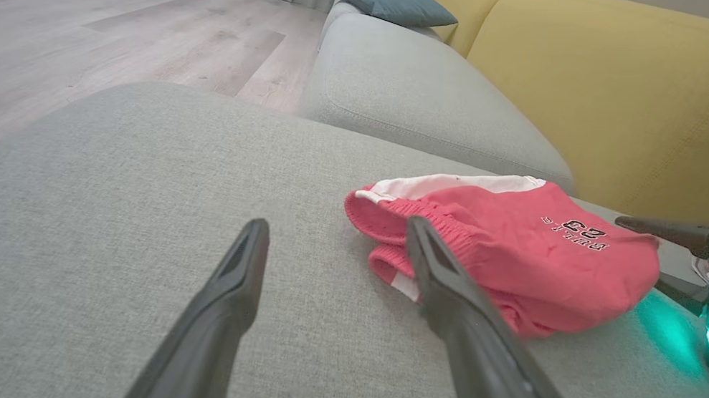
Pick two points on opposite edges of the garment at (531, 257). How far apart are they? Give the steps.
Physical size ≈ 22.4 cm
Edges: (348, 195), (643, 296)
Size in the image = √((643 - 348)² + (296 - 195)²) = 312 px
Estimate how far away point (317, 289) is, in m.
0.219
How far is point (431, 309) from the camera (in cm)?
8.4
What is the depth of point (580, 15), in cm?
89.2
